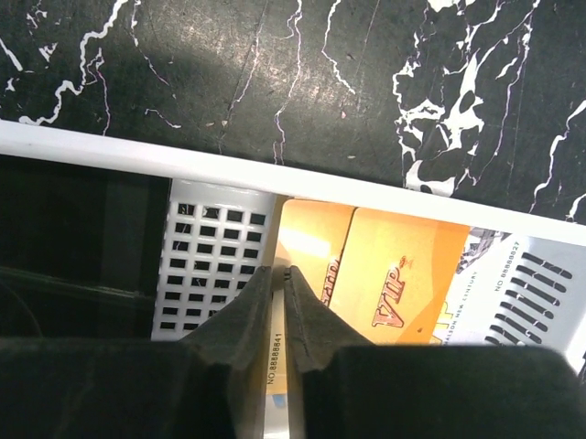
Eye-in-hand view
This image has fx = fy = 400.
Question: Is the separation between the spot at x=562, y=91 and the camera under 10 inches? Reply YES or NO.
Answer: YES.

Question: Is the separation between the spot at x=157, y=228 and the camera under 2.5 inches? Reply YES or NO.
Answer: NO.

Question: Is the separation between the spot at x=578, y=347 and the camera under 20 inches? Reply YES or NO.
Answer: YES.

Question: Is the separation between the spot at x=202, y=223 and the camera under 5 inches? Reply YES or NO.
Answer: NO.

